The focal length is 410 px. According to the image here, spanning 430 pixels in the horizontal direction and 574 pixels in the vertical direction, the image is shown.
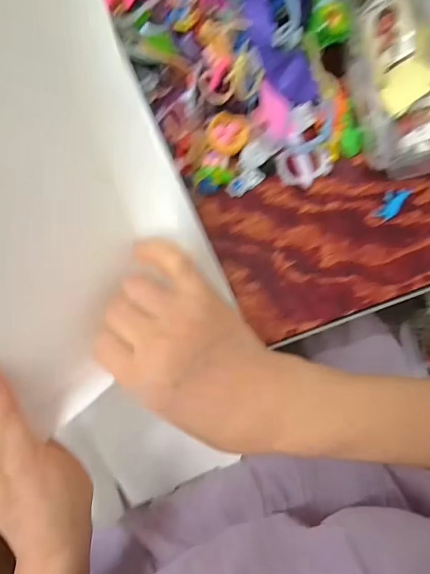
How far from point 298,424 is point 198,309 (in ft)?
0.284

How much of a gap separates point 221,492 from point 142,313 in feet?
0.546

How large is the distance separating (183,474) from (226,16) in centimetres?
37.5

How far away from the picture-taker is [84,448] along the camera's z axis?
32.2 cm

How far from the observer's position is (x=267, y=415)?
0.738ft

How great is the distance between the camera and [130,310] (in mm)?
239

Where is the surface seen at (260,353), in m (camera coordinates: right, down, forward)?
(0.026, 0.038, 0.234)

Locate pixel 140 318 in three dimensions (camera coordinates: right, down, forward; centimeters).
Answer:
(-4.3, 1.9, 23.4)

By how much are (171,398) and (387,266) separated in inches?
9.60

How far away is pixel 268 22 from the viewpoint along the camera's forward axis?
13.11 inches

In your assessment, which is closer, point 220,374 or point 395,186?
point 220,374

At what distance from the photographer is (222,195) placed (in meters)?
0.367

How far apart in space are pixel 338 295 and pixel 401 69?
0.178 metres

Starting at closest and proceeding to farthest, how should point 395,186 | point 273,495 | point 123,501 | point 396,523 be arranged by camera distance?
point 396,523
point 273,495
point 123,501
point 395,186

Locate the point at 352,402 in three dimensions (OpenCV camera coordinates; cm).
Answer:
(8.2, 7.0, 24.4)

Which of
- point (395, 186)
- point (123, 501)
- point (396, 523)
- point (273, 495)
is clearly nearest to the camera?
point (396, 523)

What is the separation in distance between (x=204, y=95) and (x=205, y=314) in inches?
7.98

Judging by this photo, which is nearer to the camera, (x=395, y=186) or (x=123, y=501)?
(x=123, y=501)

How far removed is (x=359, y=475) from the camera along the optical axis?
31.4 centimetres

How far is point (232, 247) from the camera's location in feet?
1.183

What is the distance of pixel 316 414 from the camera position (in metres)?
0.232

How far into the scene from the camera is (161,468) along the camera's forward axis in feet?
1.116
